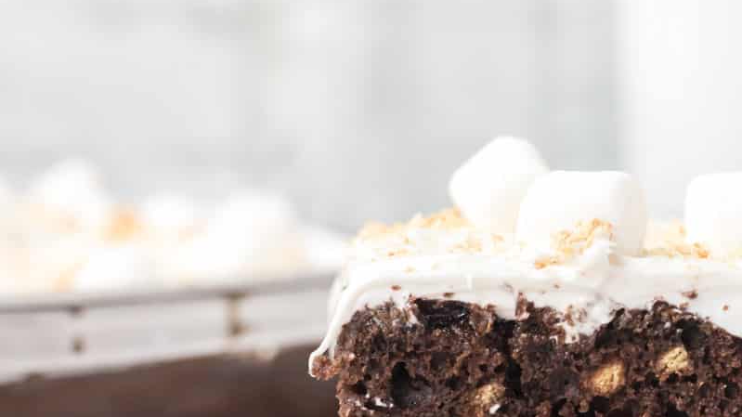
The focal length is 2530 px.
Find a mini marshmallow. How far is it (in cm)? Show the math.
Pixel: (583, 207)
Edges: (519, 209), (645, 207)
Apparent size = sqrt((645 - 519)^2 + (209 - 207)^2) = 126 px
Real size: about 1.4 cm
Depth = focal length * real size / apparent size = 2530 * 1.4 / 126 = 28.1 cm
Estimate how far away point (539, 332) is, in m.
0.28
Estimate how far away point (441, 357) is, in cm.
27.7
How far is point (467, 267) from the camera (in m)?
0.28
